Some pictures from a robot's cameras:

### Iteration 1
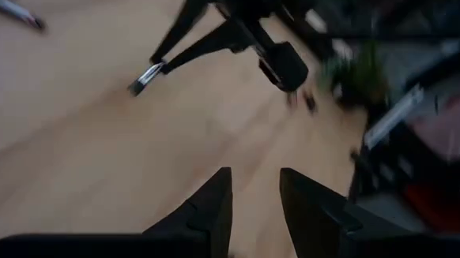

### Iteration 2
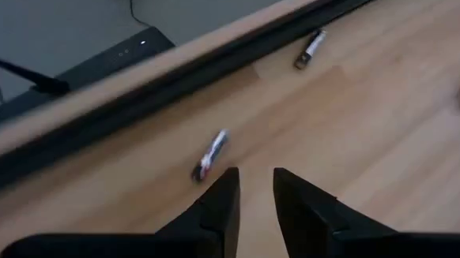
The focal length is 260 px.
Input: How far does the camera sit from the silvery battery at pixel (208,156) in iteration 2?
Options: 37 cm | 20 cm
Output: 20 cm
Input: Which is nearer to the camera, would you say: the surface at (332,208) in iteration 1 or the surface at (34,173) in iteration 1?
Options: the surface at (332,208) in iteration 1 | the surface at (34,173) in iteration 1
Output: the surface at (332,208) in iteration 1

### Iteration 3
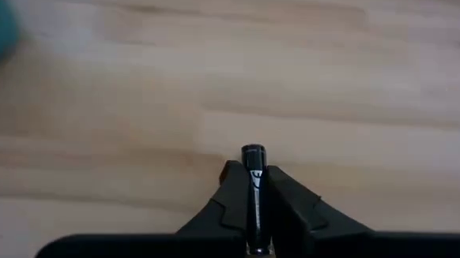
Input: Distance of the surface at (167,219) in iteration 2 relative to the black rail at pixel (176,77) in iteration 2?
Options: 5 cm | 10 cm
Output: 10 cm
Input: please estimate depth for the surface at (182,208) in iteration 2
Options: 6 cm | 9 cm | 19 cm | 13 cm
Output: 19 cm
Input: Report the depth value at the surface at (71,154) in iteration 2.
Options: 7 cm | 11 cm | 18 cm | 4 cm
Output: 18 cm
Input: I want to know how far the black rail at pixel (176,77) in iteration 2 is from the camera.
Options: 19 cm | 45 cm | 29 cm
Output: 19 cm
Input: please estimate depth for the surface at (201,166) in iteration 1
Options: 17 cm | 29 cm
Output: 29 cm
